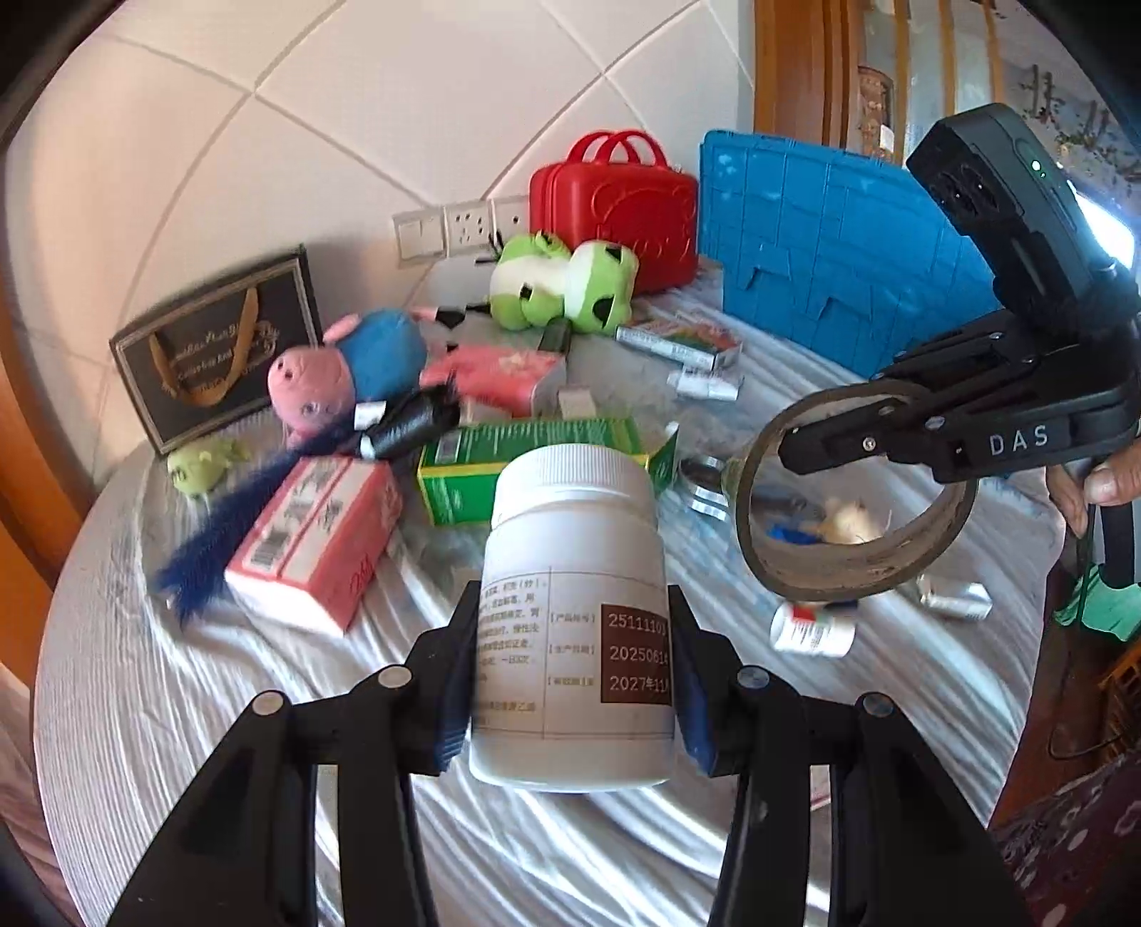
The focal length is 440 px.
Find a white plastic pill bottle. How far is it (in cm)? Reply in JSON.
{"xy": [575, 614], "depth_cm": 8.5}
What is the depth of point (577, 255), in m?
0.528
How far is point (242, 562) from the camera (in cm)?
21.9
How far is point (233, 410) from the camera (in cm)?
42.3
